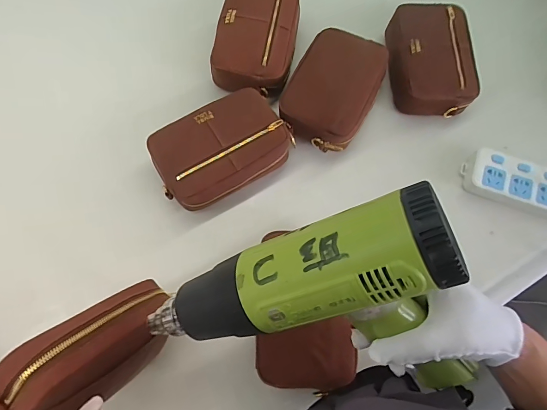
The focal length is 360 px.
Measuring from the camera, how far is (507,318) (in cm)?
28.2

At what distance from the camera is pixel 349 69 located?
0.542m

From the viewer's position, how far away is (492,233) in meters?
0.536

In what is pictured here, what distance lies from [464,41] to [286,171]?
341 millimetres

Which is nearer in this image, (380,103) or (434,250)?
(434,250)

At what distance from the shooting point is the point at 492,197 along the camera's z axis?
0.527 meters

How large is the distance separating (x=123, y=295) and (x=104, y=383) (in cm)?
9.1

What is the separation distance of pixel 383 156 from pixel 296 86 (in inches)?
7.37

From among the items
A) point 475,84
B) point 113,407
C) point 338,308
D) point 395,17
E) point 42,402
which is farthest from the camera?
point 395,17

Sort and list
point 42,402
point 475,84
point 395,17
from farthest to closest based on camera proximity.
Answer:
point 395,17, point 475,84, point 42,402

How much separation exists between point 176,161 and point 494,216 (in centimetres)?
47.2

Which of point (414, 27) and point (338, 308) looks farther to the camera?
point (414, 27)

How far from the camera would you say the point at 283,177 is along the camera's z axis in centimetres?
55.5

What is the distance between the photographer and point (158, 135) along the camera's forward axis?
518mm

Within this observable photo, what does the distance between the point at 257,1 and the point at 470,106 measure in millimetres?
379

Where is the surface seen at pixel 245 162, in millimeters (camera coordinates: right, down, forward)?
(-40, -61, 504)

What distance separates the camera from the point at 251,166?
1.669 ft

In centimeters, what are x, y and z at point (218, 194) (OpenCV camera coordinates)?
(-7.6, -1.5, 49.9)

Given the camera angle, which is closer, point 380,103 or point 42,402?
point 42,402

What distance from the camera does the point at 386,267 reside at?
217 millimetres

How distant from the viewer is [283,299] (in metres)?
0.249

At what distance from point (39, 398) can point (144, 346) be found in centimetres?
10.5

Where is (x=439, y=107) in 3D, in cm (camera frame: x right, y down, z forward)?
(25.8, -15.1, 55.1)
